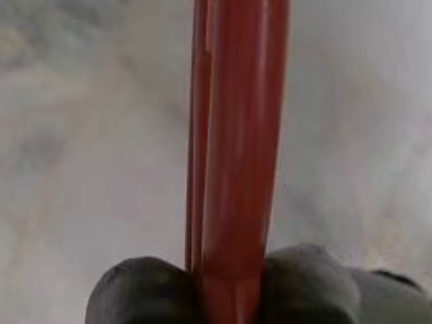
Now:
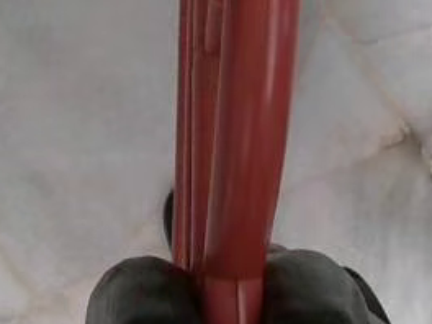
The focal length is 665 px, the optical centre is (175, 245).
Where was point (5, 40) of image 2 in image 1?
[64, 271]
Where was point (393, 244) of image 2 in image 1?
out of view
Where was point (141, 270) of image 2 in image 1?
on the gripper
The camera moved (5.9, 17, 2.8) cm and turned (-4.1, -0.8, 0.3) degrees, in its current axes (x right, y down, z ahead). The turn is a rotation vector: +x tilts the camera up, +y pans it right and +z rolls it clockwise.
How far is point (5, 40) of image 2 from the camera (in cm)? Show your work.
Same point in image 1: (64, 271)
Lens distortion: small
With the camera's turn undone = (64, 271) rotated by (4.1, 0.8, -0.3) degrees = (74, 224)
Shift in y = 224 - 40 = 184 px
Pixels from centre = 224 - 245 = -21 px
Depth = (focal length * move down - pixels from centre * move ahead) / shift = (665 * 17 - (-21) * 2.8) / 184 = (11305 - (-58.8)) / 184 = 11363.8 / 184 = 61.8 cm
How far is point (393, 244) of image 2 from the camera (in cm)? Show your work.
Same point in image 1: out of view, so can't triangulate
Depth by eye: about 62.2 cm
